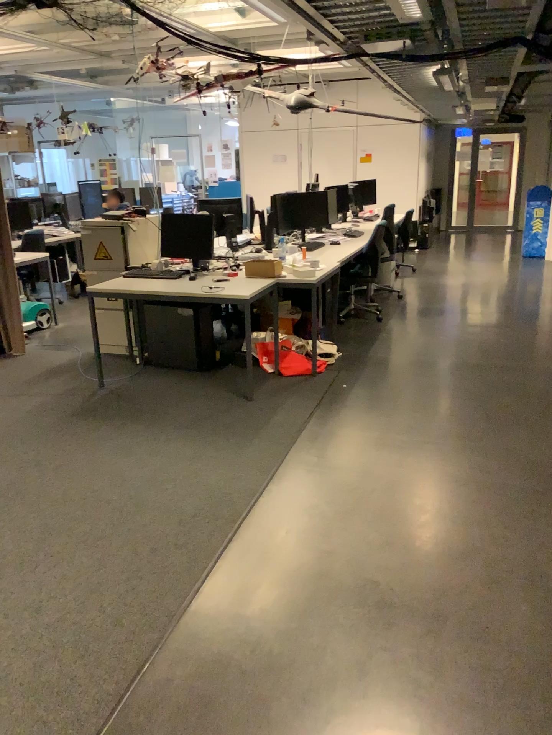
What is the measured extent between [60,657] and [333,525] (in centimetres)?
119

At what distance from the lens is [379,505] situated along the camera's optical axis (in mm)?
2797

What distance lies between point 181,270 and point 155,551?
2730 mm

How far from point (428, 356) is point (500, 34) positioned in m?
2.36

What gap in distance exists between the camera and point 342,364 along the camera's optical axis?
4.74 metres

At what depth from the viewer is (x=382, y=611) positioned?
2135 millimetres

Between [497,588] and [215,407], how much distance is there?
2186 millimetres

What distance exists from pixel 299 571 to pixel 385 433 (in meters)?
1.35

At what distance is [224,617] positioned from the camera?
213 centimetres

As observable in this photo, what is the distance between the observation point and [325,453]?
332cm

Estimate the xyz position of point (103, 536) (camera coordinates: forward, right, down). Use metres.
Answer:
(2.61, -0.73, 0.76)

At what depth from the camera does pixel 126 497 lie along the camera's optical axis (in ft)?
9.59

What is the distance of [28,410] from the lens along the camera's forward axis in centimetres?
399

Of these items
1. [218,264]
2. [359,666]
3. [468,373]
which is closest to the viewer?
[359,666]

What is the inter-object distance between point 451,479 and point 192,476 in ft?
4.21

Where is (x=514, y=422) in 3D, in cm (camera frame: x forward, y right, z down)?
(357, 140, 37)

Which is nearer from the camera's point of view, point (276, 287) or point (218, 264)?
point (276, 287)

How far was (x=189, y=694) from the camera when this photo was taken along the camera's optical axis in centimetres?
183

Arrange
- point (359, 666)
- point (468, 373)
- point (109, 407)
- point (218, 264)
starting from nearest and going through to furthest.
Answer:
point (359, 666) < point (109, 407) < point (468, 373) < point (218, 264)

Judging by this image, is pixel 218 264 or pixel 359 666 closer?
pixel 359 666

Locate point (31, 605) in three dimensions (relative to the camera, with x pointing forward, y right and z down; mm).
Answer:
(2203, -875, 888)

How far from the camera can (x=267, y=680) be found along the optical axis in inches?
73.5

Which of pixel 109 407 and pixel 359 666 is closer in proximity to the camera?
pixel 359 666
